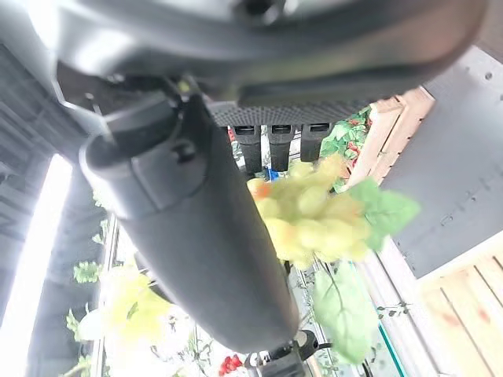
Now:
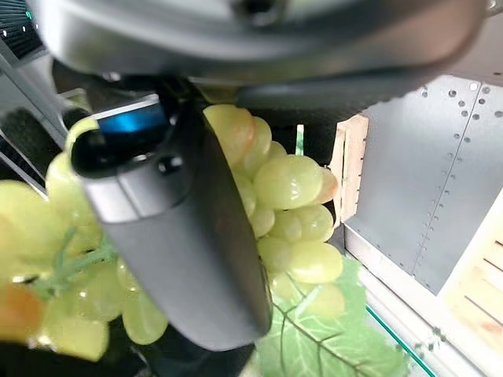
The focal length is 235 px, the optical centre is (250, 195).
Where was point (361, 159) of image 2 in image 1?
[408, 138]
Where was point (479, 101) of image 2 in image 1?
out of view
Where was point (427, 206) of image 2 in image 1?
[448, 204]
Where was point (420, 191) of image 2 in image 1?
[450, 188]
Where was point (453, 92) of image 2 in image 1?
out of view
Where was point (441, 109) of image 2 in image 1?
out of view
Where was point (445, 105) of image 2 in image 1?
out of view
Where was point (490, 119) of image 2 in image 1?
out of view
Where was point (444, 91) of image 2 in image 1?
out of view
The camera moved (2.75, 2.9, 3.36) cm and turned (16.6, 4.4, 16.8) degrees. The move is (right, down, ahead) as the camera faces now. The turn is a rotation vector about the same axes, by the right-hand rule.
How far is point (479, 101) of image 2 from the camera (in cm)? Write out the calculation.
Match in image 1: out of view, so can't triangulate
Depth ≈ 37.6 cm
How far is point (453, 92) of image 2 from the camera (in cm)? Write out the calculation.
Match in image 1: out of view, so can't triangulate
Depth ≈ 40.0 cm
